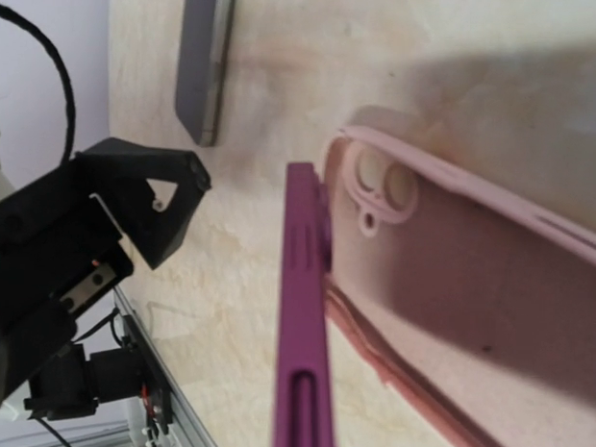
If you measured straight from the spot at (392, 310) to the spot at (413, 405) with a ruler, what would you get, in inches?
1.3
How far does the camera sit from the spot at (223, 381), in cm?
34.4
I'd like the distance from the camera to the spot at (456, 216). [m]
0.144
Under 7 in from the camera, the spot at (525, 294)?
Yes.
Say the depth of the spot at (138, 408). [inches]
26.9
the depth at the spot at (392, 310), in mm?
174
